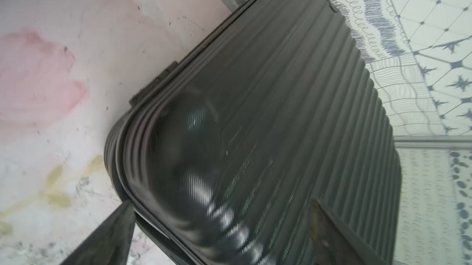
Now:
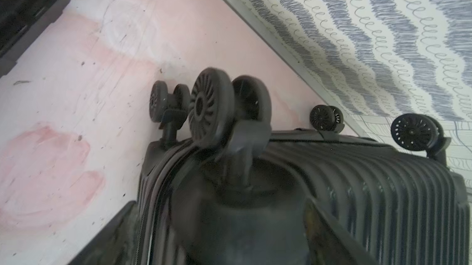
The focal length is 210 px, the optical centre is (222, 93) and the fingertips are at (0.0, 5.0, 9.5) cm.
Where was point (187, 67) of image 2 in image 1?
[161, 10]
